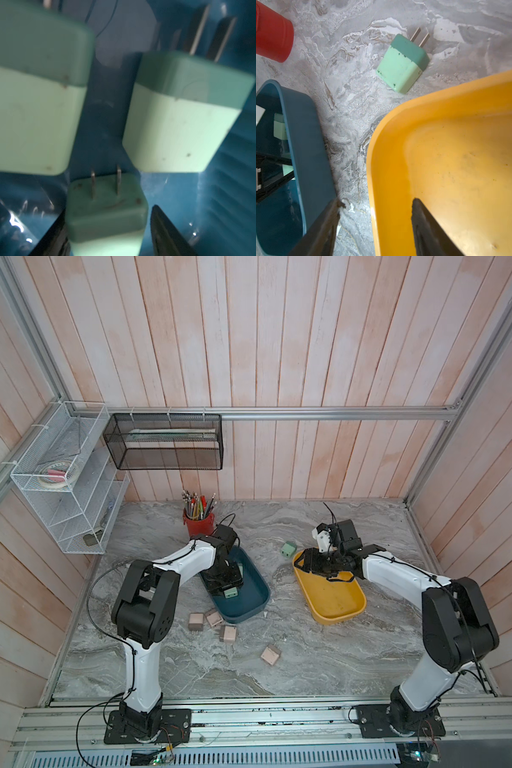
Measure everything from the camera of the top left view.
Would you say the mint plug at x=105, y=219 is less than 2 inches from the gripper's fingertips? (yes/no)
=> Yes
